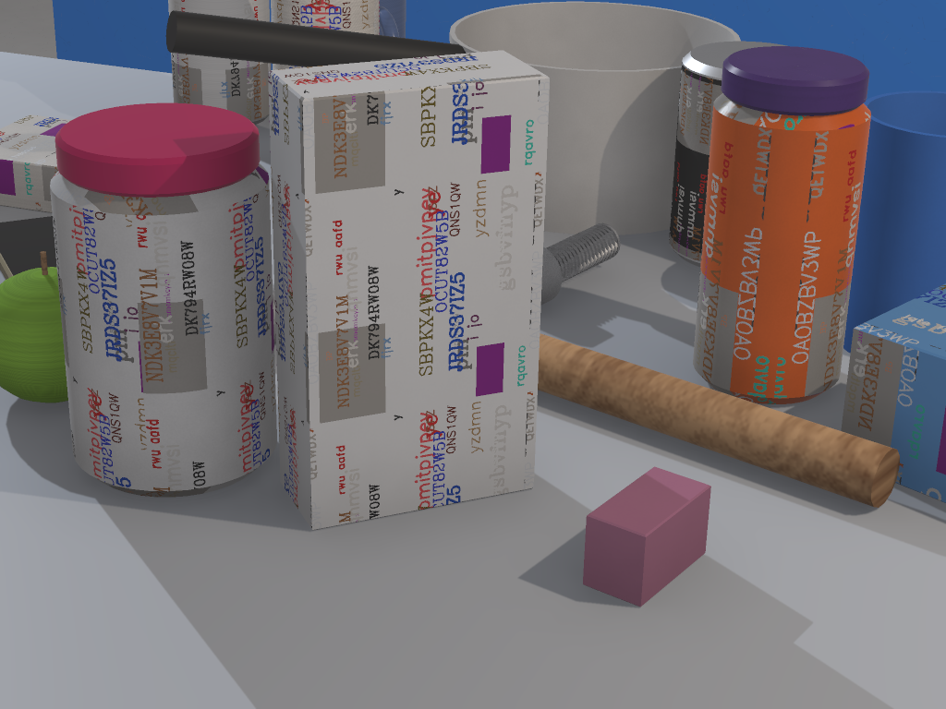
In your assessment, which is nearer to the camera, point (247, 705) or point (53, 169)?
point (247, 705)

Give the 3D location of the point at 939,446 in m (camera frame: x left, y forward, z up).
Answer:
(-0.186, 0.679, -0.037)

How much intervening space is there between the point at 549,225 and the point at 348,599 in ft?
1.301

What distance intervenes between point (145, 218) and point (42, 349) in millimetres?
125

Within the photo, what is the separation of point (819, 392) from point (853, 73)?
14.4cm

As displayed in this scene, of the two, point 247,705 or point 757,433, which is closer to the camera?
point 247,705

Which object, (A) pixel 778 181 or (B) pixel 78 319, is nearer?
(B) pixel 78 319

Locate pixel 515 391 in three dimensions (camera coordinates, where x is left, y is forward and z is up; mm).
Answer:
(-17, 667, -15)

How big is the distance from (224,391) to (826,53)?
0.995ft

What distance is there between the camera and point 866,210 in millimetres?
790

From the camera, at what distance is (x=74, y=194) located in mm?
634

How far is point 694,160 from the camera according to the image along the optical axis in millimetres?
897

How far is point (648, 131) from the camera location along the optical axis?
0.940 m

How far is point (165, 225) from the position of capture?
625 mm

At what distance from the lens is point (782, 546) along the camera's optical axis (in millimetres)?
652

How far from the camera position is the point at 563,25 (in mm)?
1077

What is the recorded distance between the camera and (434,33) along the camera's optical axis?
1.478 m
